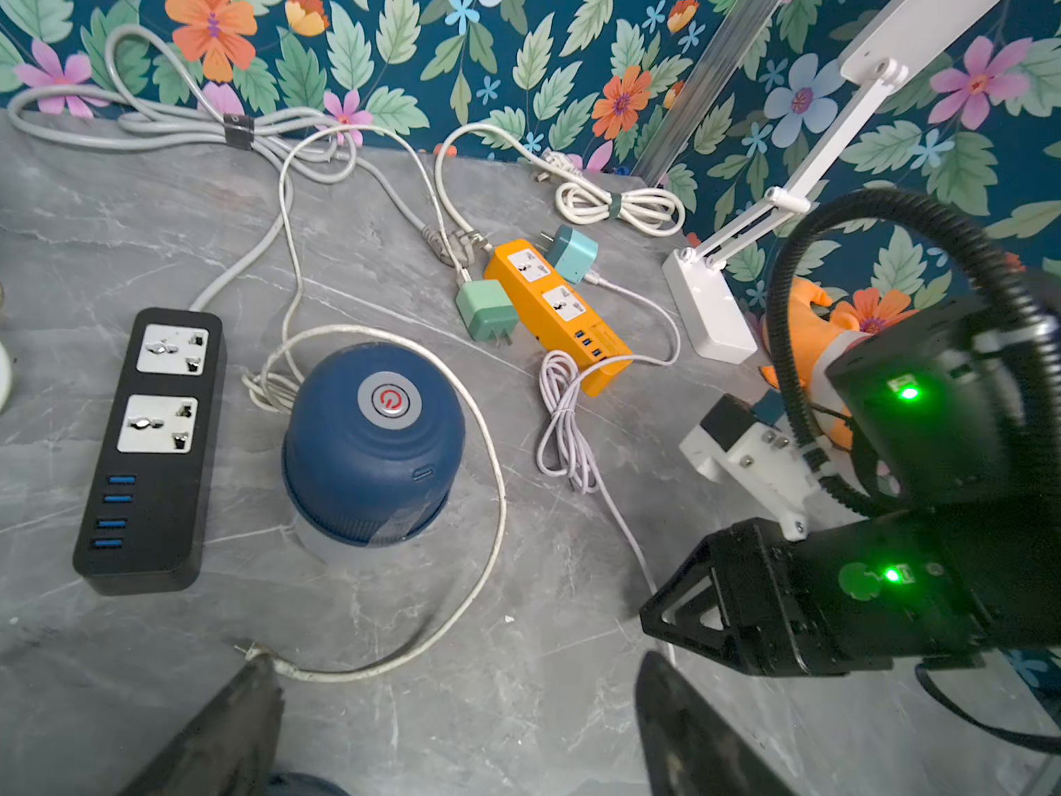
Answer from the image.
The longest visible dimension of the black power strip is 0.158 m.
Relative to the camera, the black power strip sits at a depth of 0.248 m.
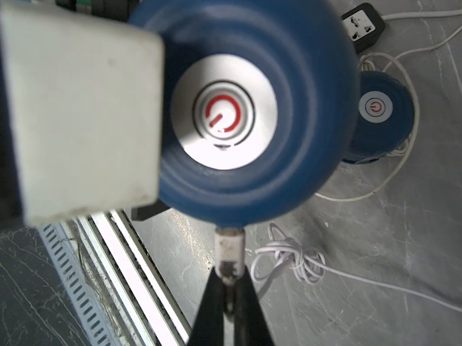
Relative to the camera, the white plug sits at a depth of 0.081 m.
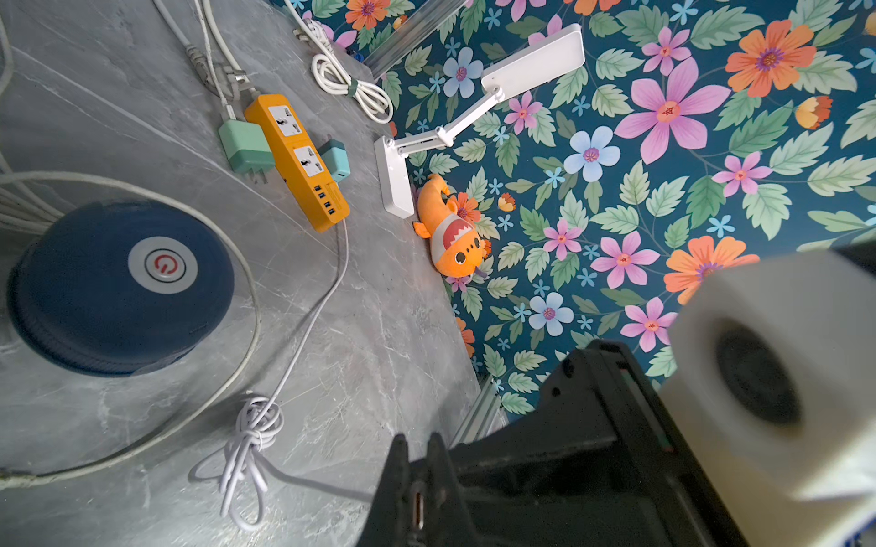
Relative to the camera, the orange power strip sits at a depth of 0.372 m.
